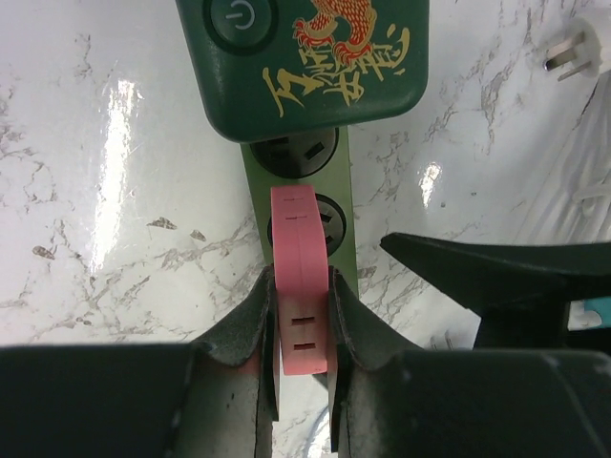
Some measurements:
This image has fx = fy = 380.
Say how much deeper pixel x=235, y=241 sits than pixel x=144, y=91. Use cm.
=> around 4.3 cm
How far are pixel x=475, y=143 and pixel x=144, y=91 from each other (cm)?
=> around 19.2 cm
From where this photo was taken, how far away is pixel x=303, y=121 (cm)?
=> around 11.3 cm
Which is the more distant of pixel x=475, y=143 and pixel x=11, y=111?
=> pixel x=475, y=143
